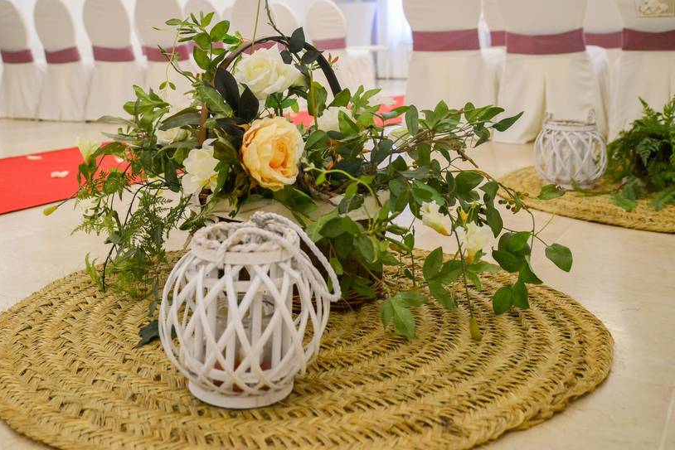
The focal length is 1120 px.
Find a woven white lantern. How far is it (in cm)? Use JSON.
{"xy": [245, 312], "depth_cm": 130.8}
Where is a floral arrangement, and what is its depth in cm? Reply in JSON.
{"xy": [303, 174], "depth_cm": 150.2}
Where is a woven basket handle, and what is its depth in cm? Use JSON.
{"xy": [284, 42], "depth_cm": 153.6}
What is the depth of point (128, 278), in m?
1.643
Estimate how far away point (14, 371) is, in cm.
145.2
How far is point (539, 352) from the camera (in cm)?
147.0
